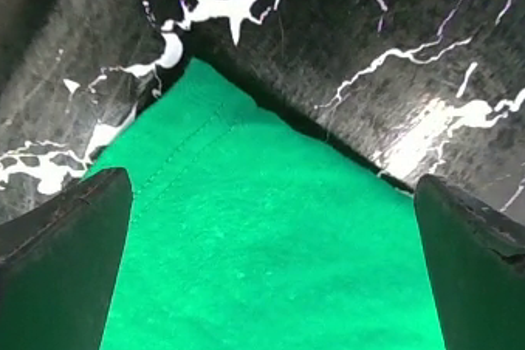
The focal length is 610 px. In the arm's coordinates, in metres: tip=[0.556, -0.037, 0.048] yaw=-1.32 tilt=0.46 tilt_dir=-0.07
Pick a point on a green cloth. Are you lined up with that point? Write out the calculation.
Green cloth: at (271, 347)
Spot straight below the gripper: (257, 135)
Error right in the picture ≈ 0.006 m
Error up in the picture ≈ -0.087 m
Picture right, in the arm's axes = (cos(yaw), sin(yaw)) = (cos(-1.32), sin(-1.32)) = (0.248, -0.969)
Picture up, in the arm's axes = (-sin(yaw), cos(yaw)) = (0.969, 0.248)
Move = error right × picture right + error up × picture up = 0.006 × (0.248, -0.969) + (-0.087) × (0.969, 0.248) = (-0.083, -0.027) m
Target = tip + move = (0.556, -0.037) + (-0.083, -0.027) = (0.473, -0.064) m
Length of the move = √((-0.083)² + (-0.027)²) = 0.087 m
Lined up (within 0.02 m)? 0.087 ≥ 0.02, so no
